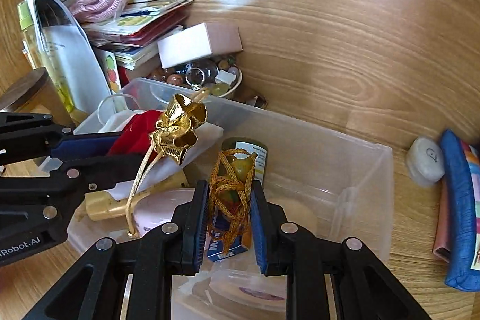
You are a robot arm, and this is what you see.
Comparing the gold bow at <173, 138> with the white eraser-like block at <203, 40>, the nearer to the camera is the gold bow.
